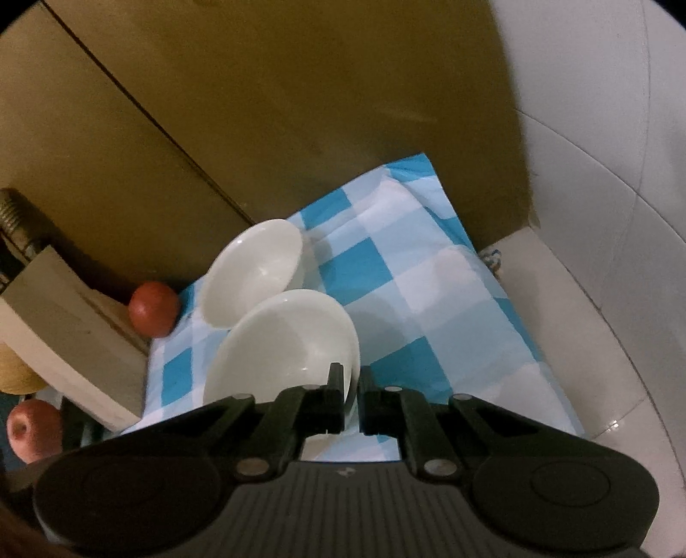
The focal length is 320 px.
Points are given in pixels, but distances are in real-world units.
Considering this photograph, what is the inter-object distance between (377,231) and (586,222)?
0.299m

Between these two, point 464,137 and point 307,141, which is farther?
point 464,137

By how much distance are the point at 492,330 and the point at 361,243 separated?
0.142m

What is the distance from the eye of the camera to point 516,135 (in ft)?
1.153

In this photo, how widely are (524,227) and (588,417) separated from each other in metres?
0.362

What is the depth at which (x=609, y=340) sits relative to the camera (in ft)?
1.245

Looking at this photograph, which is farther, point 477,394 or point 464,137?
point 464,137

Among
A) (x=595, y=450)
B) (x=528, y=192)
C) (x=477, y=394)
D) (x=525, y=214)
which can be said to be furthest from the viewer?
(x=525, y=214)

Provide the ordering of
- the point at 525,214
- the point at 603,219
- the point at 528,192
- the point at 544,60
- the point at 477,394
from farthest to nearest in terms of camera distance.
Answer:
the point at 525,214 > the point at 528,192 > the point at 603,219 > the point at 544,60 > the point at 477,394

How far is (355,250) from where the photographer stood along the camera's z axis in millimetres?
284

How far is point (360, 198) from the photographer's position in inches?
12.61

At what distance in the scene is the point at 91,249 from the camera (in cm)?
30.3

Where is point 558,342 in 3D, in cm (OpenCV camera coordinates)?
(33.0, 6.8, 42.6)

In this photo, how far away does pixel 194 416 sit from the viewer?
0.075 m

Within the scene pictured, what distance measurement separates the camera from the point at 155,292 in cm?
33.0

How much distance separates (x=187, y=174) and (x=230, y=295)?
13.9cm

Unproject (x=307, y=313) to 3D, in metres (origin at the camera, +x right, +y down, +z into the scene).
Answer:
(-0.025, 0.008, 0.189)

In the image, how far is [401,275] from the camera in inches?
9.76

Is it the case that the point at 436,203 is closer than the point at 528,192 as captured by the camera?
Yes

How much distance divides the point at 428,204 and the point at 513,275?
313 mm

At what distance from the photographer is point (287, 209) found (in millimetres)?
354

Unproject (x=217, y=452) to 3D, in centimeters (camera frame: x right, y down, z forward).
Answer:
(-3.0, 3.4, 6.2)

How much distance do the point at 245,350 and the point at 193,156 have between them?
0.706 ft
